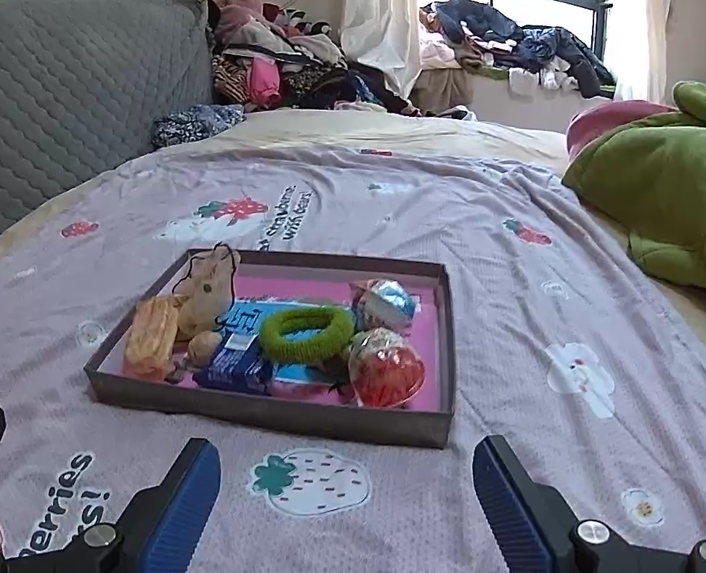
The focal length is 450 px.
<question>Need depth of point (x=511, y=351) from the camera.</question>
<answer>39.1 cm</answer>
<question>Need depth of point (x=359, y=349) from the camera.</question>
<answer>32.7 cm</answer>
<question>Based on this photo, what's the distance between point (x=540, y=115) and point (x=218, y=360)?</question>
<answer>284.0 cm</answer>
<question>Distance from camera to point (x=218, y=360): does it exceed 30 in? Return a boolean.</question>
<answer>false</answer>
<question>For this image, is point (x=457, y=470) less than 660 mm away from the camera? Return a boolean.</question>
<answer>true</answer>
